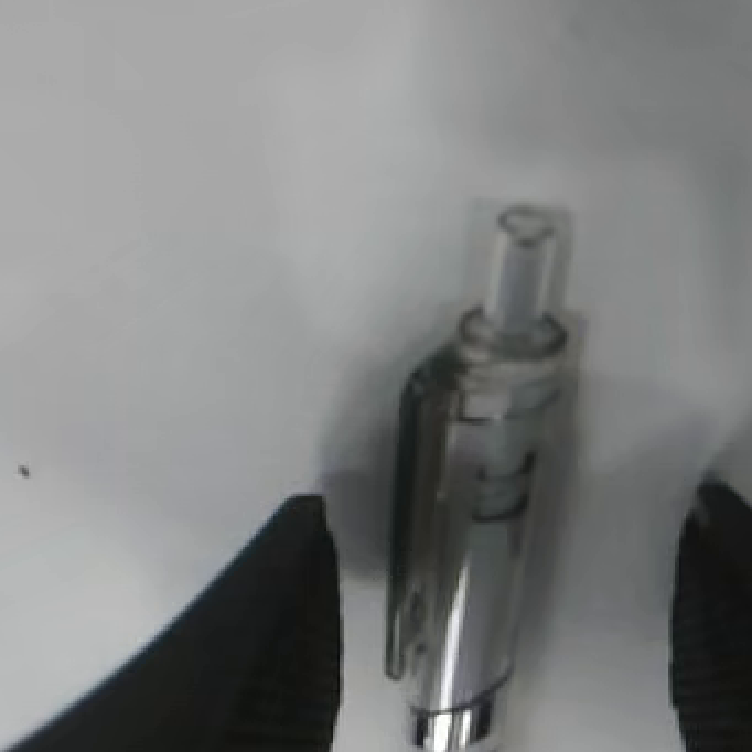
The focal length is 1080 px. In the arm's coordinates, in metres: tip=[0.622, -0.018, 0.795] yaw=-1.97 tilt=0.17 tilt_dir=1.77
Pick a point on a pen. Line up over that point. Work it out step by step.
Pen: pixel (475, 404)
Going straight down, the gripper lands at: (501, 524)
Error right in the image ≈ -0.002 m
Error up in the image ≈ 0.022 m
Image right, in the arm's axes = (cos(yaw), sin(yaw)) = (cos(-1.97), sin(-1.97)) = (-0.389, -0.921)
Image up, in the arm's axes = (-sin(yaw), cos(yaw)) = (0.921, -0.389)
Move = error right × image right + error up × image up = -0.002 × (-0.389, -0.921) + 0.022 × (0.921, -0.389) = (0.021, -0.007) m
Target = tip + move = (0.622, -0.018) + (0.021, -0.007) = (0.643, -0.025) m
Distance to move = √(0.021² + (-0.007)²) = 0.022 m
Lined up already (within 0.02 m)? 0.022 ≥ 0.02, so no
